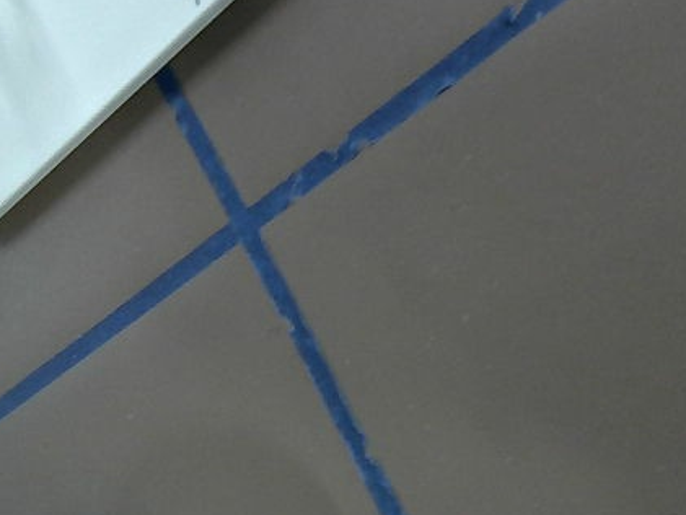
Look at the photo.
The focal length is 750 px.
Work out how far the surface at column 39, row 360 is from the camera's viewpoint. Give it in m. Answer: 0.368
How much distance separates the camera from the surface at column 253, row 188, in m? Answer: 0.307
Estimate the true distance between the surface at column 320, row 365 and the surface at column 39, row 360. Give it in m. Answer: 0.156
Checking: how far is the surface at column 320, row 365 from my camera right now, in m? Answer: 0.298
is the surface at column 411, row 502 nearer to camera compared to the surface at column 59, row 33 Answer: yes
